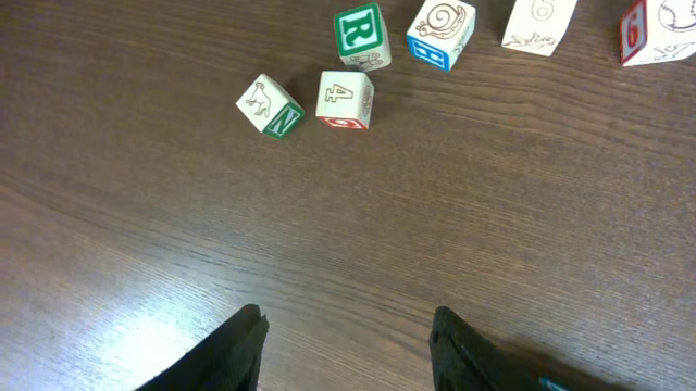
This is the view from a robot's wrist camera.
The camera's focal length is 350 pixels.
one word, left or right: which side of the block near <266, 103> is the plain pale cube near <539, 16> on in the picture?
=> Right.
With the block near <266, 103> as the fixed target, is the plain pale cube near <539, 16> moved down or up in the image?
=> Down.
